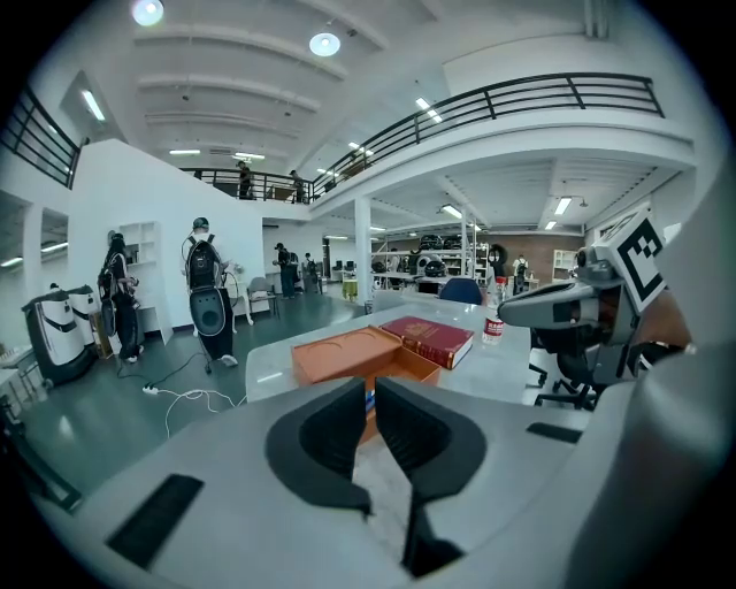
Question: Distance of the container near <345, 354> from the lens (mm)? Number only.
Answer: 388

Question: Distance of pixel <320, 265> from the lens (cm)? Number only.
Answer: 559.6

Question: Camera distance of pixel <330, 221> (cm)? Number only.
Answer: 535.6

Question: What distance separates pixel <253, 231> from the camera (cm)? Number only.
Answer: 274.2

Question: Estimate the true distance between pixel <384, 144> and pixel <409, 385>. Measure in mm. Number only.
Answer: 4175

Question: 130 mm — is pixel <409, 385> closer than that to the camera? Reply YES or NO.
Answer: YES

